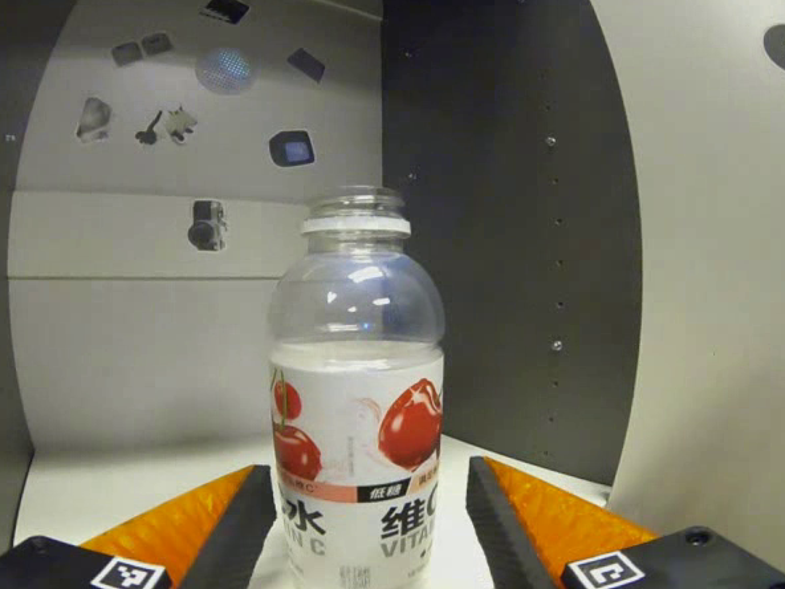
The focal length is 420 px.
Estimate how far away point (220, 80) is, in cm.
33.3
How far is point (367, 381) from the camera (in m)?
0.12
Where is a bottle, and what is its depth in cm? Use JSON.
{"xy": [352, 553], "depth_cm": 12.4}
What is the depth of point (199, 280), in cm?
31.4
